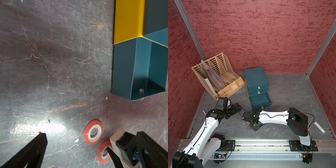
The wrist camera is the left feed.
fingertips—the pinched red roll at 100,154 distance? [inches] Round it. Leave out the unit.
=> 8
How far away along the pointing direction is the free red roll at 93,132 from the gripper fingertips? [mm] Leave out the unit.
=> 94
